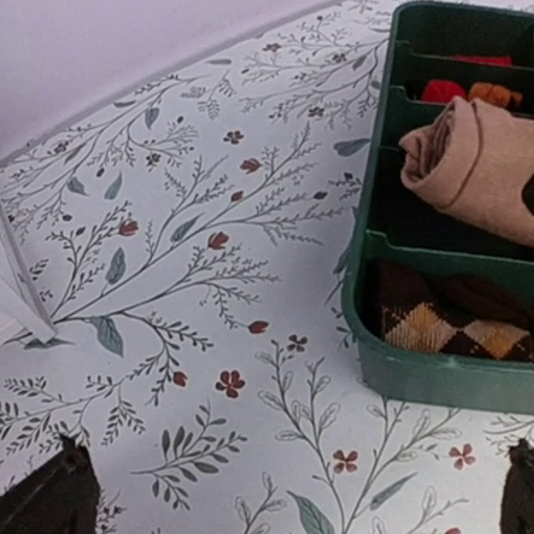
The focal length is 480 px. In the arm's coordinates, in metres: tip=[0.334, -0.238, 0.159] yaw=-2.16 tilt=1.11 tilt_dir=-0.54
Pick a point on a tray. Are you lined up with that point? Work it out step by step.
Tray: pixel (485, 388)
Where the gripper would land if it went straight down: (325, 527)
Gap right in the image ≈ 0.076 m
Gap up in the image ≈ 0.054 m
Image right, in the arm's axes = (cos(yaw), sin(yaw)) = (cos(-2.16), sin(-2.16)) = (-0.556, -0.831)
Image up, in the arm's axes = (-sin(yaw), cos(yaw)) = (0.831, -0.556)
Move = gap right · image right + gap up · image up = 0.076 · (-0.556, -0.831) + 0.054 · (0.831, -0.556) = (0.003, -0.093) m
Goal = tip + move = (0.334, -0.238) + (0.003, -0.093) = (0.337, -0.331) m
Distance to move = √(0.003² + (-0.093)²) = 0.093 m
Lined up (within 0.02 m)? 0.093 ≥ 0.02, so no
